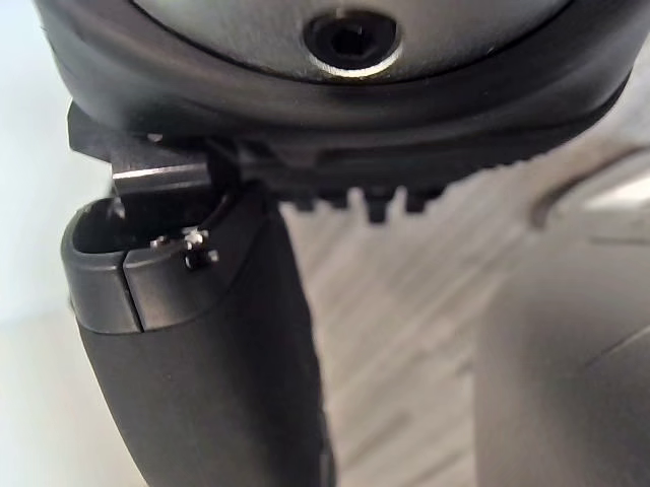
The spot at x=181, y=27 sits 43 millimeters from the camera.
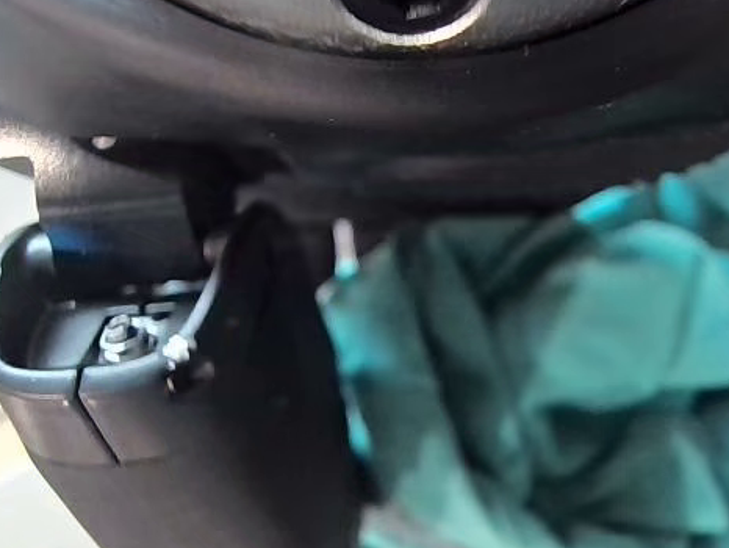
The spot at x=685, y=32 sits 47 millimeters from the camera.
